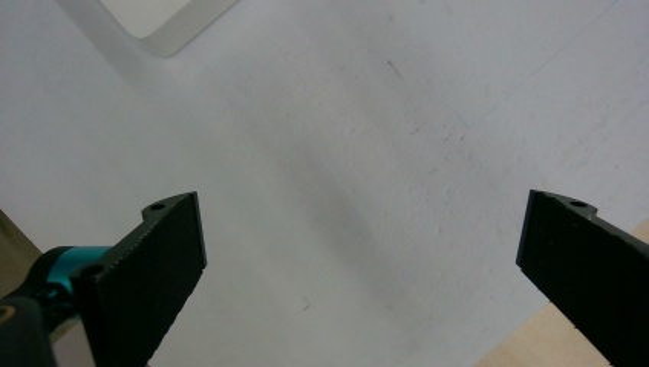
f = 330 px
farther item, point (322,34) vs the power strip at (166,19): point (322,34)
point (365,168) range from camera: 0.206 m
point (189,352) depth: 0.206 m
